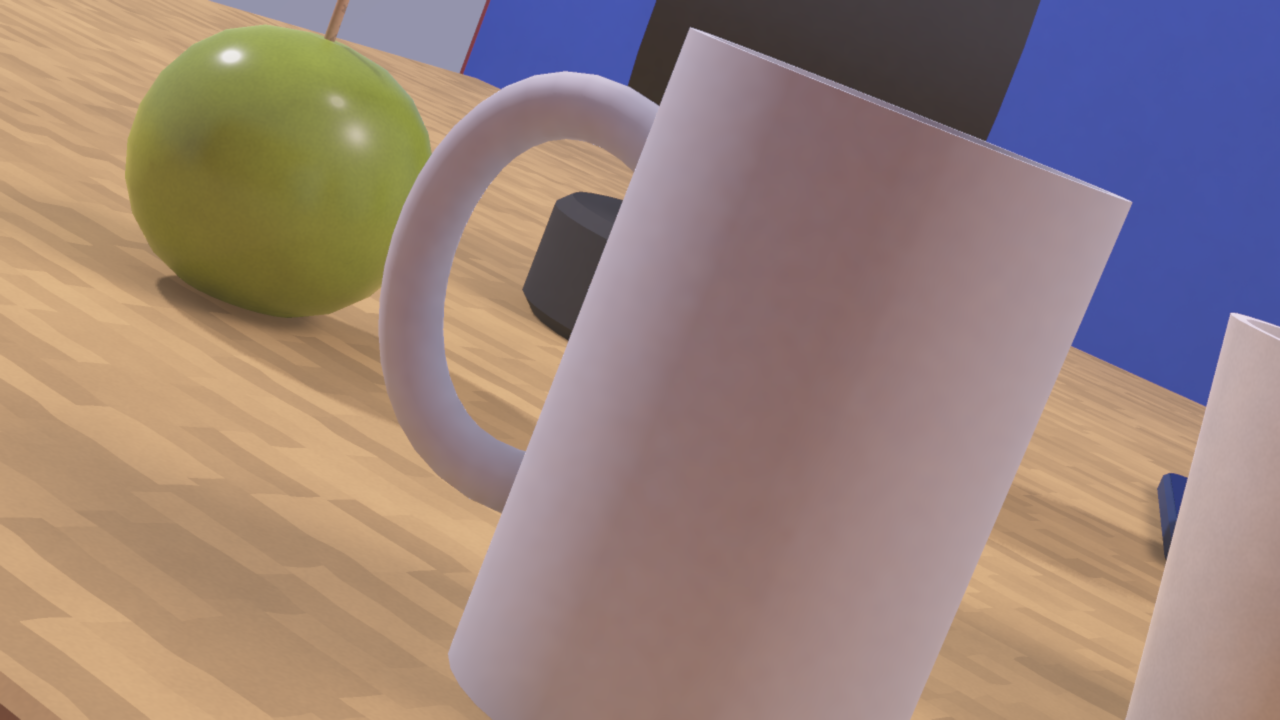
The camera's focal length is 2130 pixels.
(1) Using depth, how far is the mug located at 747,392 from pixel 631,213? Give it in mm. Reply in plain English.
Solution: A straight line from the mug located at 747,392 to pixel 631,213 would be 33 mm long.
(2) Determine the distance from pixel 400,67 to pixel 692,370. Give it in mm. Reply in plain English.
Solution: In the real scene, pixel 400,67 and pixel 692,370 are separated by 1023 mm, point to point.
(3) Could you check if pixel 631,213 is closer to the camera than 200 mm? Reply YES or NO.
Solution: NO
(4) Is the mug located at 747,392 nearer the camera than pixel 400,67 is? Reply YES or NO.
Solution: YES
